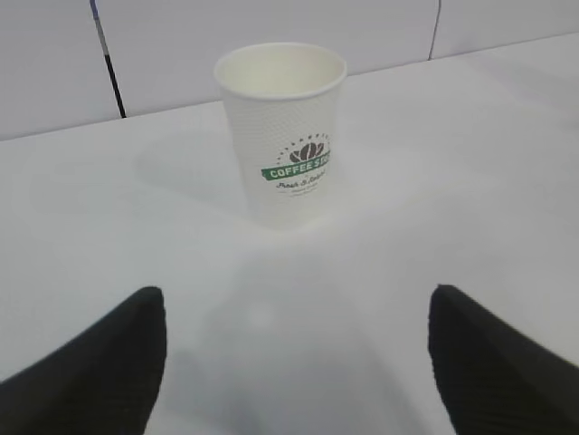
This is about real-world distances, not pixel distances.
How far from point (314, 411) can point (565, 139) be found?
37.4cm

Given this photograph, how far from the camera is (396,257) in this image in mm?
317

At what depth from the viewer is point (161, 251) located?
0.325 metres

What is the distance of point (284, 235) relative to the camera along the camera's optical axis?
338 mm

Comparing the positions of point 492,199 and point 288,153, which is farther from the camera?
point 492,199

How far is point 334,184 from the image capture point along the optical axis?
1.271ft

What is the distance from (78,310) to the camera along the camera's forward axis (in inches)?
11.17

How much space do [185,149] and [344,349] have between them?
260 mm

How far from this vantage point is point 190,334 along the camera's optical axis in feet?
0.881

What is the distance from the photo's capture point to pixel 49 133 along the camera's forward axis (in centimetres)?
45.9

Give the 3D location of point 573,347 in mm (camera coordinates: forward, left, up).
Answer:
(258, -163, -83)

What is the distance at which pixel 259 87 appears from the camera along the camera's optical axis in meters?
0.329

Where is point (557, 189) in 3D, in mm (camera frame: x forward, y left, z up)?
(377, -225, 11)

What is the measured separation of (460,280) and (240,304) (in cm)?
14.7

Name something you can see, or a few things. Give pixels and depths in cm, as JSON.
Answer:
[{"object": "dark green round logo", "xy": [297, 169], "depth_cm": 29.9}]

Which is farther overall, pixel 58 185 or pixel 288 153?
pixel 58 185

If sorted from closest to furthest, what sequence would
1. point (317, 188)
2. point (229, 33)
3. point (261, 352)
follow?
1. point (261, 352)
2. point (317, 188)
3. point (229, 33)

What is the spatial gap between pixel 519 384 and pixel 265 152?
229mm
